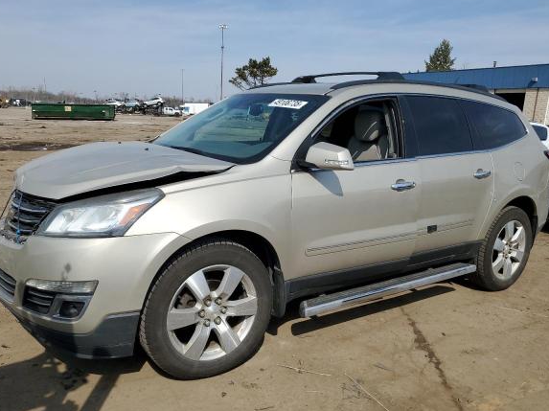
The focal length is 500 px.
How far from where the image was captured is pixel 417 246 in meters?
4.02

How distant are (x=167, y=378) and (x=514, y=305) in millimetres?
3288

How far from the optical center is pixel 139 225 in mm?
2693

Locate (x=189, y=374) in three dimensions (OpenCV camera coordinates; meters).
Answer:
(-0.52, 1.03, 3.01)

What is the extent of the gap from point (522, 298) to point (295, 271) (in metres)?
2.71

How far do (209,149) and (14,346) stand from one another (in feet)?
6.33

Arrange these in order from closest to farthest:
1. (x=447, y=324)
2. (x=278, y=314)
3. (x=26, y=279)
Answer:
(x=26, y=279) → (x=278, y=314) → (x=447, y=324)

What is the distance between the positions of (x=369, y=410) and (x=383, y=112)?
89.7 inches

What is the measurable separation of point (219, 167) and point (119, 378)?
58.0 inches

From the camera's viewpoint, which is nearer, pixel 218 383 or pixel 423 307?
pixel 218 383

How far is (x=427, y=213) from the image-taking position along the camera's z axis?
4.01 metres

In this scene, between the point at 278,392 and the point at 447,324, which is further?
the point at 447,324

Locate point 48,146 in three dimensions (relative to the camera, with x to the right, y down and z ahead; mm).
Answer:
(-8240, -2165, 17895)

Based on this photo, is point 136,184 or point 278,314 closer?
point 136,184

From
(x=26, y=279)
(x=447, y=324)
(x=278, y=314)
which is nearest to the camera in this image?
(x=26, y=279)

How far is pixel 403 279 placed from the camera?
4.01 metres

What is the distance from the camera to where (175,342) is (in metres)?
2.93

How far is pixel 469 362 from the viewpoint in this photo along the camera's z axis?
3.51 metres

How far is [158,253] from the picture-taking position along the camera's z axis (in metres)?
2.72

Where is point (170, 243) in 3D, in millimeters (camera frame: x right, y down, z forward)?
(-583, 214, 2748)

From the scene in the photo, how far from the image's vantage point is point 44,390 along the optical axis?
2.89m

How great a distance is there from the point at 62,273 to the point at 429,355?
2.55 meters

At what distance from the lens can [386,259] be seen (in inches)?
152
